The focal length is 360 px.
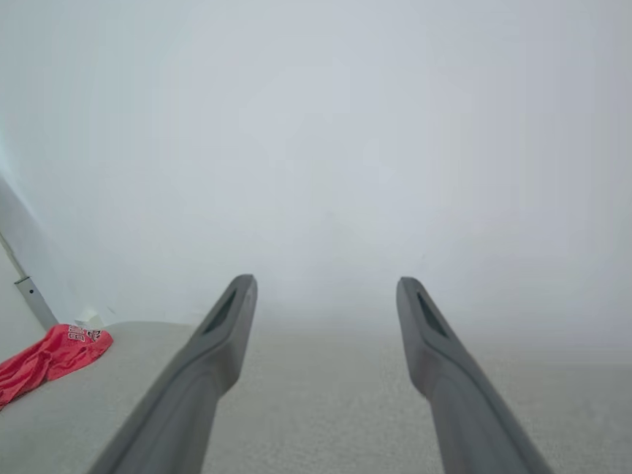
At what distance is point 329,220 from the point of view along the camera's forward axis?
0.69 meters

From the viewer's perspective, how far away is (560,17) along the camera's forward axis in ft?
1.39

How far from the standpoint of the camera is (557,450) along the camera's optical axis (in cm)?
29.7

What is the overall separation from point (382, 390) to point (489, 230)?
1.075 ft

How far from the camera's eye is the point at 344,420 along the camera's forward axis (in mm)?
373

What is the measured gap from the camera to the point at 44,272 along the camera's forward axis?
1206 mm

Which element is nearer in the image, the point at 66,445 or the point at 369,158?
the point at 66,445

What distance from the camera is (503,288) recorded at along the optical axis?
2.007ft

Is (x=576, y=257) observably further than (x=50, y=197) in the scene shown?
No

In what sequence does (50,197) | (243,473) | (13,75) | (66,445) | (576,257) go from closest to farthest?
(243,473), (66,445), (576,257), (13,75), (50,197)

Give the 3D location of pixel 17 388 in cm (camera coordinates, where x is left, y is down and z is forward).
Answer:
(45.3, 23.0, 54.4)

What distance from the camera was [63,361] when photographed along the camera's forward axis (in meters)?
0.59

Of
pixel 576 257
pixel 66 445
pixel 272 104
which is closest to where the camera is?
pixel 66 445

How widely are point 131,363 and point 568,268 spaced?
703 mm

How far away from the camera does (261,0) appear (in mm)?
573

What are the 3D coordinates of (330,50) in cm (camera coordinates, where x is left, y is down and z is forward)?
(-2.2, -29.4, 56.2)

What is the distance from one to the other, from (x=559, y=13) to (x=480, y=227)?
308mm

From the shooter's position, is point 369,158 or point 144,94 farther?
point 144,94

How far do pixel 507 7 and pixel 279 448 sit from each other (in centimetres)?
58.6

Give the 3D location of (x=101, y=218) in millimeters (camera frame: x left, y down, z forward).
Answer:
(584, -49, 988)

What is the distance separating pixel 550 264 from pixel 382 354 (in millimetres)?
326

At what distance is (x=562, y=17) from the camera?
42.2 centimetres

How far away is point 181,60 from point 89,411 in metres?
0.60
